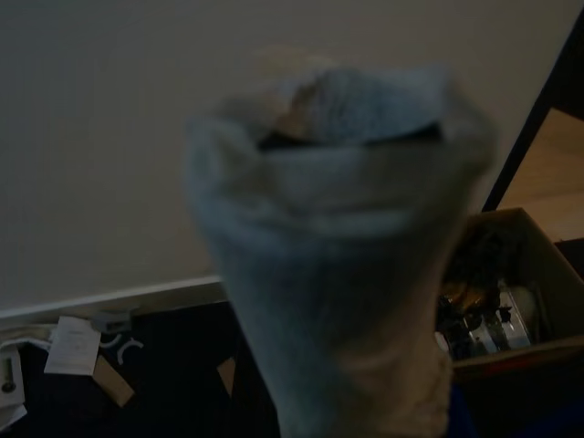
- the surface at (x=115, y=185) to the surface at (x=66, y=365) straight line: 33cm
- camera depth of the surface at (x=109, y=358): 60cm
- depth of the surface at (x=66, y=365): 57cm
